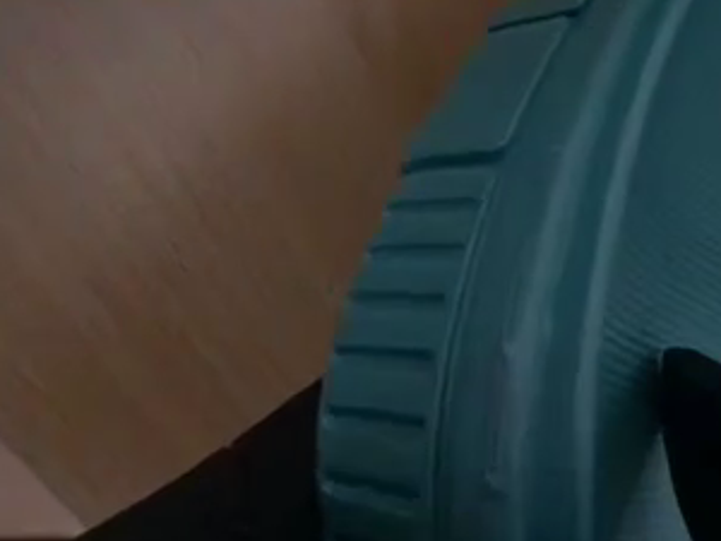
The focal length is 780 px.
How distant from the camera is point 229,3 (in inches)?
5.15

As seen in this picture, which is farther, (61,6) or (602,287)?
(61,6)

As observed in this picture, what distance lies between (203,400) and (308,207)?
0.04m

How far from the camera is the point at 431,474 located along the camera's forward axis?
7.0 centimetres

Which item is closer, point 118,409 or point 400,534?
point 400,534

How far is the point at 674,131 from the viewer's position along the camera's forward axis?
0.10 m

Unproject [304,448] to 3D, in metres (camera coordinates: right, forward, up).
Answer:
(-0.005, 0.077, -0.017)

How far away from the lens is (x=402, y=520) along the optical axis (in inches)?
2.77

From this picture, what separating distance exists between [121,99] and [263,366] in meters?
0.05

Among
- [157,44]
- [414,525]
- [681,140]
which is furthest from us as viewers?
[157,44]

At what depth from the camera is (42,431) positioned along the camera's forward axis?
11.7 centimetres

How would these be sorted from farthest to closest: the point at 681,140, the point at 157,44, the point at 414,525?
the point at 157,44 → the point at 681,140 → the point at 414,525

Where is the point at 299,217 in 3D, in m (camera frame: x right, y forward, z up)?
(-0.010, 0.136, 0.009)

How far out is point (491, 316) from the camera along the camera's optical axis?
0.07 meters

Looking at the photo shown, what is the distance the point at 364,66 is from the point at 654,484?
0.09 metres

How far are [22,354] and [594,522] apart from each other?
82 millimetres

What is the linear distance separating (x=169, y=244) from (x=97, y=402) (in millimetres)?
26

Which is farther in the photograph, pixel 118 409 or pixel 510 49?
pixel 118 409

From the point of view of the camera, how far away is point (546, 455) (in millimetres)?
71

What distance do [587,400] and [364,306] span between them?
2.4cm

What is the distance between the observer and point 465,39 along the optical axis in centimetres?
15.8

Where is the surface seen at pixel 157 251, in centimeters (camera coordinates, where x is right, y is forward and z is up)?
(-3.1, 12.4, 0.3)

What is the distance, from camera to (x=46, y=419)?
0.384 feet
